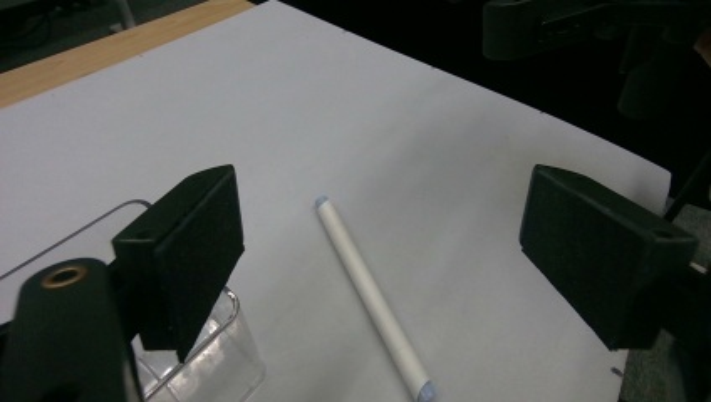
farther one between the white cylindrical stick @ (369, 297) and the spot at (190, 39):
The spot at (190, 39)
